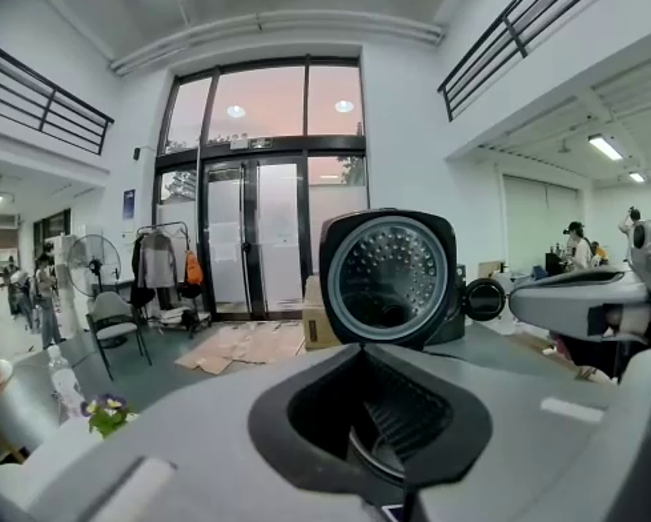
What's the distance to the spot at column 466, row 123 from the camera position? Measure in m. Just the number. 1.84
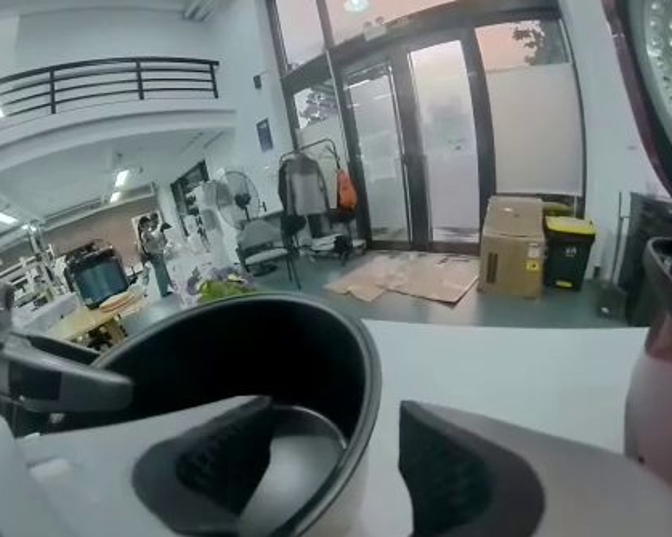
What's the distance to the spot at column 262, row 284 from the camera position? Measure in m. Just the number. 2.87
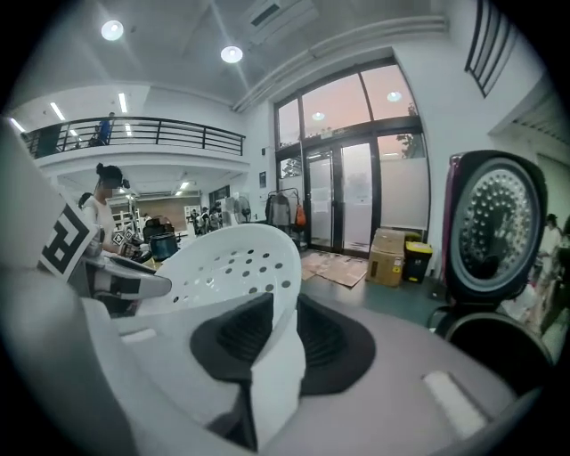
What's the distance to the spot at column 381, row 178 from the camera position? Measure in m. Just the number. 2.09
